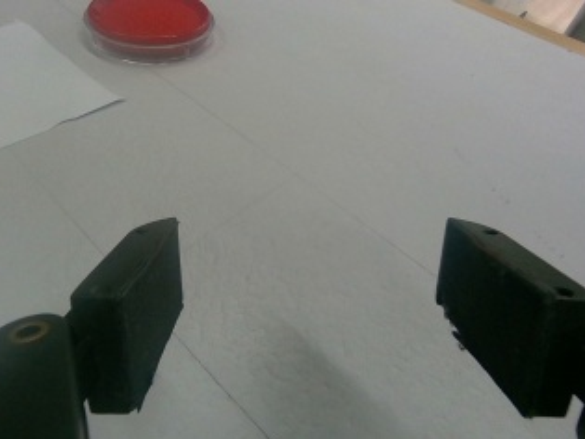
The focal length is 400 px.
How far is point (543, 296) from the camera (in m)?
0.07
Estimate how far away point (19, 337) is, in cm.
6.3
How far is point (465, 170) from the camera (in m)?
0.21
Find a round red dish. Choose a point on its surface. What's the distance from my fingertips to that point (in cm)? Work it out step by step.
Where the fingertips would meet: pixel (305, 253), depth ~ 11.2 cm
Round red dish: pixel (145, 30), depth ~ 23.8 cm
Ahead = object depth - fingertip depth = 23.8 - 11.2 = 12.6 cm
Right of the fingertips ~ -8.5 cm
Down from the fingertips ~ -12.3 cm
Distance = sqrt(ahead**2 + right**2 + down**2) = sqrt(12.6**2 + (-8.5)**2 + (-12.3)**2) = 19.6 cm
